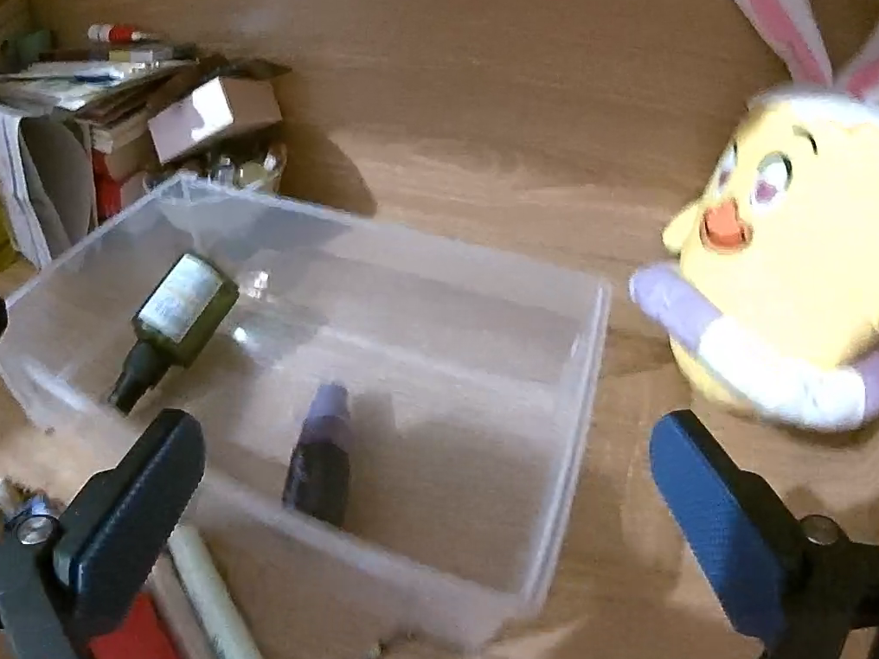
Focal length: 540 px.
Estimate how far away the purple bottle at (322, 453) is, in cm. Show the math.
Actual size ≈ 2.3 cm
Endpoints: (293, 449), (348, 457)
Apparent size = √((348 − 293)² + (457 − 449)²) = 56 px
Depth = focal length × actual size ÷ apparent size = 540 × 2.3 ÷ 56 = 22.2 cm
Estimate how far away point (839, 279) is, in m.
0.180
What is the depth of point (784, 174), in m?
0.201
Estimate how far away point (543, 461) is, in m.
0.243
